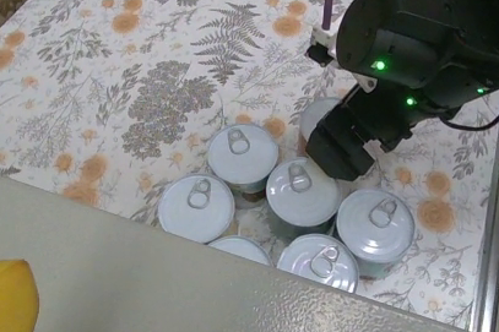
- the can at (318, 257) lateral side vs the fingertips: Right
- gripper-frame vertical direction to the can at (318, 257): Down
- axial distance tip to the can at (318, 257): 0.262 m
